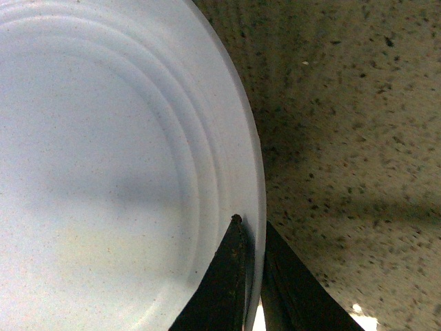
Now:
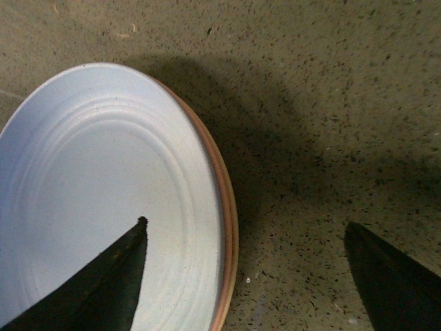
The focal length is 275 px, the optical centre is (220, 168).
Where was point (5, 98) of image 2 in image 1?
out of view
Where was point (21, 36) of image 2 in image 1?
out of view
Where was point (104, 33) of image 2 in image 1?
out of view
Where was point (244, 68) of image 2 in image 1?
out of view
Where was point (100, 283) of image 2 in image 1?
on the gripper
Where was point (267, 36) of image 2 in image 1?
out of view
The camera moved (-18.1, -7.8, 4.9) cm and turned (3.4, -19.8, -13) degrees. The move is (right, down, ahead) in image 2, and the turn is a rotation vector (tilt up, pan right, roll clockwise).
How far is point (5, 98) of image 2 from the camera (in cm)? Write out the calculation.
In image 1: out of view, so can't triangulate
Depth ≈ 30.0 cm
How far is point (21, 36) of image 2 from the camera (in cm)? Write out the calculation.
In image 1: out of view, so can't triangulate
Depth ≈ 30.6 cm
